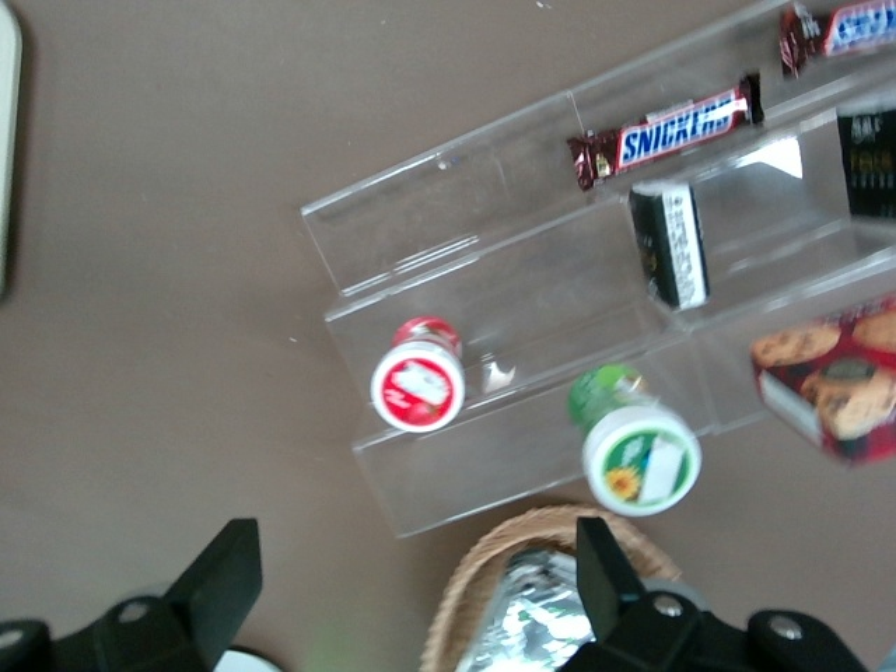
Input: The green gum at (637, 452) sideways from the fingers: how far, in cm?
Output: right: 10.0 cm
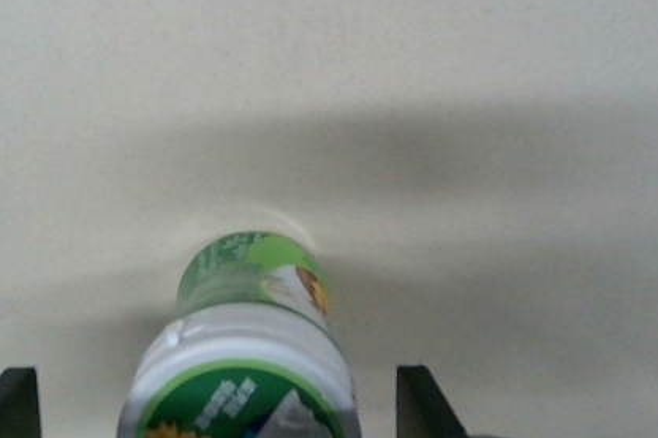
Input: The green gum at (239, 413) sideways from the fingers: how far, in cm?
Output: right: 0.6 cm
